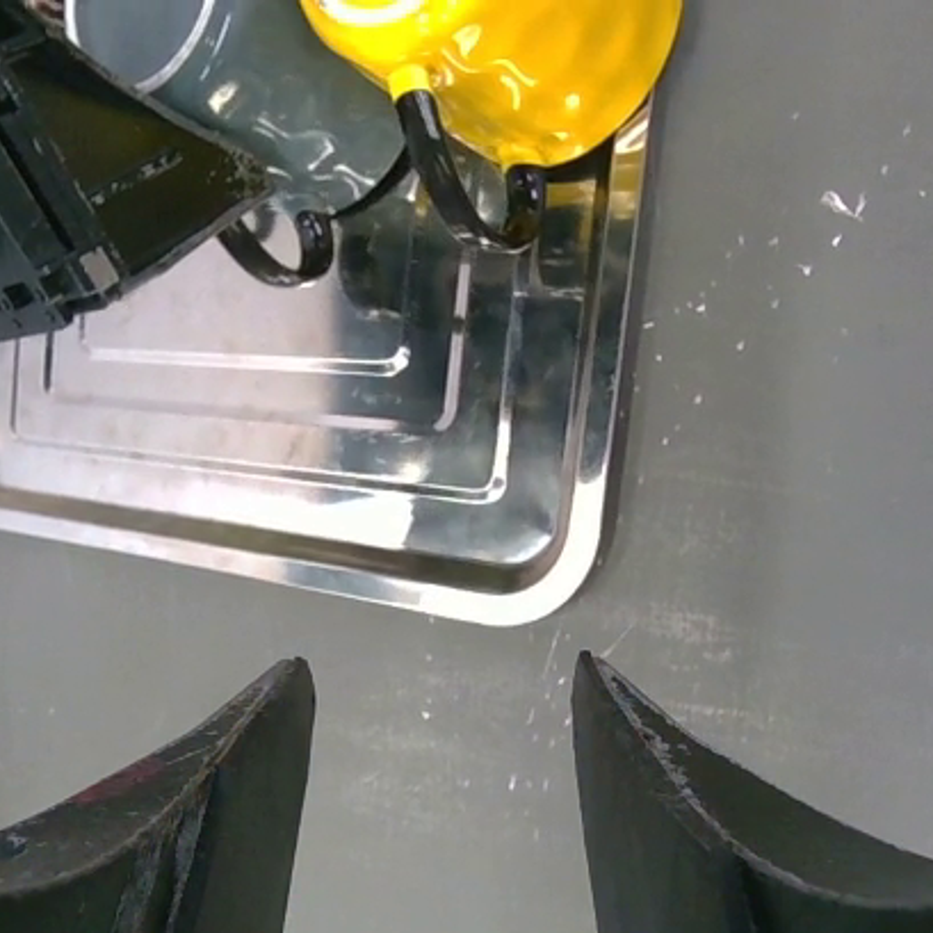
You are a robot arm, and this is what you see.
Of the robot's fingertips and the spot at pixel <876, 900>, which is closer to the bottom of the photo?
the spot at pixel <876, 900>
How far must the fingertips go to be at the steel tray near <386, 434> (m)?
0.203 metres
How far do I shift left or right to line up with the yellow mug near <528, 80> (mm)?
right 22 millimetres
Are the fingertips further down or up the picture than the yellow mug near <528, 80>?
down
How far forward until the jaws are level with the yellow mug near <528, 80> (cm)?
17.8 centimetres
